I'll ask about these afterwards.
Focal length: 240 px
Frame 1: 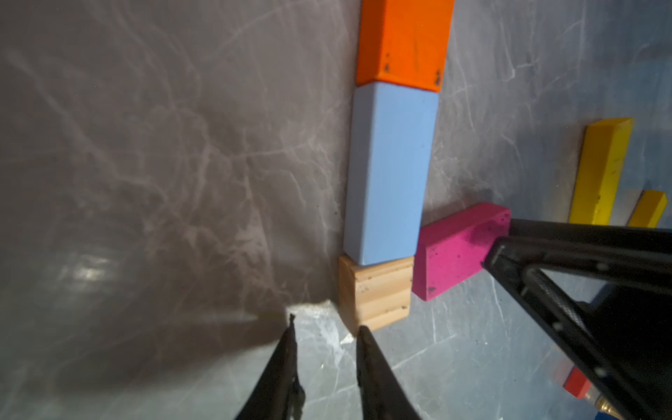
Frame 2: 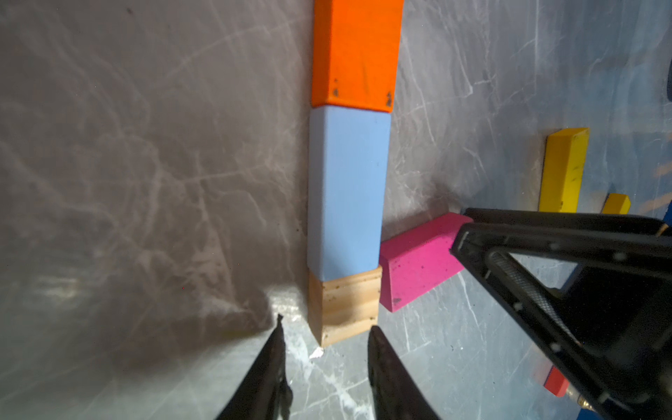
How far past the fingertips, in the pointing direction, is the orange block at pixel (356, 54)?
1.1 inches
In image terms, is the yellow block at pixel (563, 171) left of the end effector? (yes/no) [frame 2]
no
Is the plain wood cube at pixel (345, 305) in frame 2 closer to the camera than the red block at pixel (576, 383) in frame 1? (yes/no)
yes
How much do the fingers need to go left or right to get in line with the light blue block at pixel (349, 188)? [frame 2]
right: 0.3 inches
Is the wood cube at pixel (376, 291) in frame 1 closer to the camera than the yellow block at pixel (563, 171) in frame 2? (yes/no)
yes
